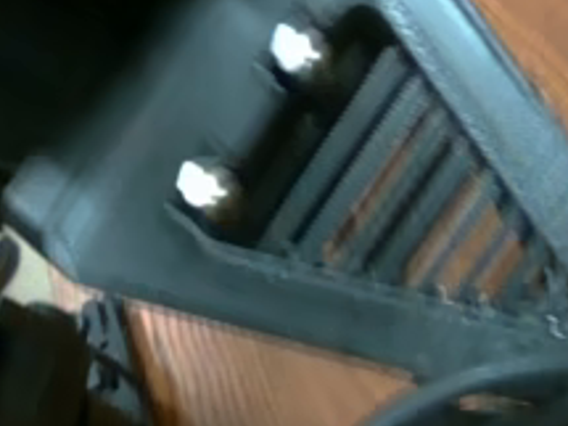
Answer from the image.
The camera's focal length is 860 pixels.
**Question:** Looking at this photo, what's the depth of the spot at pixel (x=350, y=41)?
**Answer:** 0.109 m

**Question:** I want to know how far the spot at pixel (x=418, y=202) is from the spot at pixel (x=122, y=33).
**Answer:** 0.046 m

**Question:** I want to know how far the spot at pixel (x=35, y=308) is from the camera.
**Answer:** 0.459 m

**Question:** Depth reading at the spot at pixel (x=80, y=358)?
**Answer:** 0.471 m

